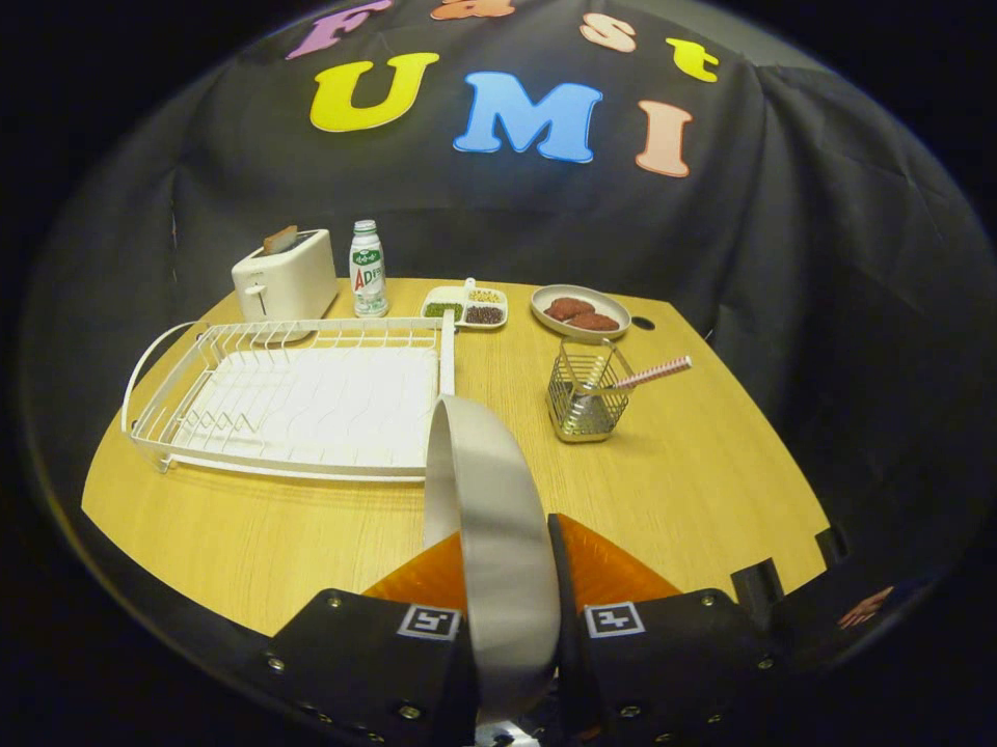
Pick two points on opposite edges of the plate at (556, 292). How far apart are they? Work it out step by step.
True span ≈ 19.1 cm
Opposite edges: (531, 302), (630, 322)
Span in pixels = √((630 − 531)² + (322 − 302)²) = 101 px
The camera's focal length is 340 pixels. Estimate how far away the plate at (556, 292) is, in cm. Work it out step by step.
Depth = focal length × true span / span in pixels = 340 × 19.1 / 101 = 64.3 cm
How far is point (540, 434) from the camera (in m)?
0.368
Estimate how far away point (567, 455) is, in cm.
34.6
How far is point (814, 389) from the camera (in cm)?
64.5
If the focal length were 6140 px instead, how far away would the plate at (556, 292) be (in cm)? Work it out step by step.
Depth = focal length × true span / span in pixels = 6140 × 19.1 / 101 = 1161.1 cm
